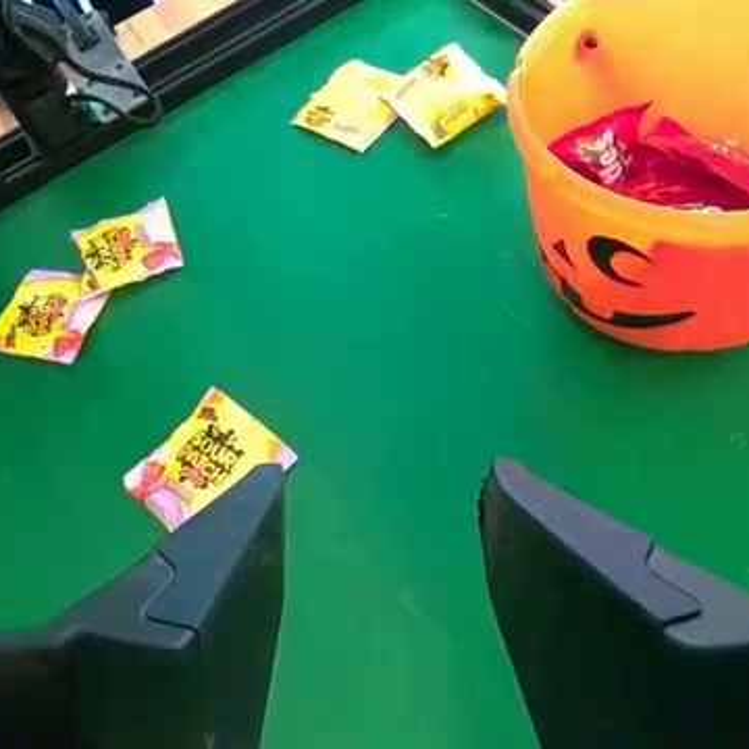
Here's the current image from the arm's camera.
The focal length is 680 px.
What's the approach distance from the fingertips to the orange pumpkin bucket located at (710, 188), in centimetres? 28 centimetres
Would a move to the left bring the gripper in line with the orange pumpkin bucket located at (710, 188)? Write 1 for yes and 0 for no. 0
